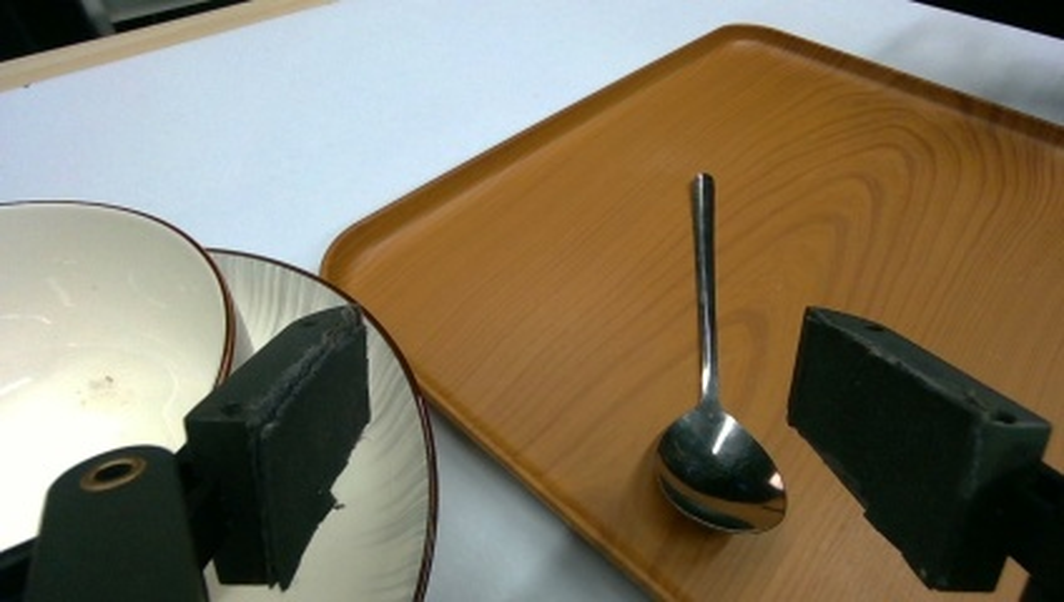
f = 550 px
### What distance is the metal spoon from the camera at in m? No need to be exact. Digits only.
0.15

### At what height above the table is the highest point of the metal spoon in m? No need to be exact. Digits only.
0.03

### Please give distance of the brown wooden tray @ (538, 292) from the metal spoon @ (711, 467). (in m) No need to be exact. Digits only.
0.10

